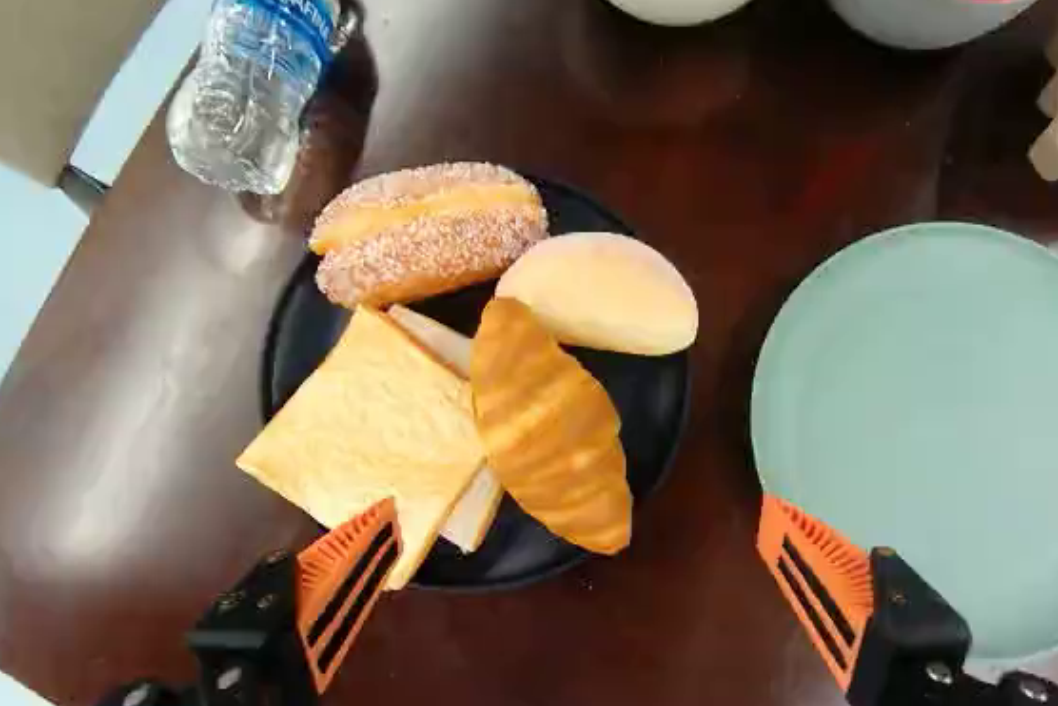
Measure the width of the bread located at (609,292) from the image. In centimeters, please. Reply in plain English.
For the bread located at (609,292), the width is 6.1 centimeters.
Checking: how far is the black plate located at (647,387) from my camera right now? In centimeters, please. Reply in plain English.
The estimated depth of the black plate located at (647,387) from the camera is 27.9 centimeters.
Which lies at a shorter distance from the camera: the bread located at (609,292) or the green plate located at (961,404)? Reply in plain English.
Comparing the bread located at (609,292) and the green plate located at (961,404), the smaller distance from the camera belongs to the bread.
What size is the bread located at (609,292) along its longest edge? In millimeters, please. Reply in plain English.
From one end to the other, the bread located at (609,292) is roughly 106 millimeters.
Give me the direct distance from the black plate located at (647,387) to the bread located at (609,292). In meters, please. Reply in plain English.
Measured point to point, the black plate located at (647,387) and the bread located at (609,292) are 0.069 meters apart.
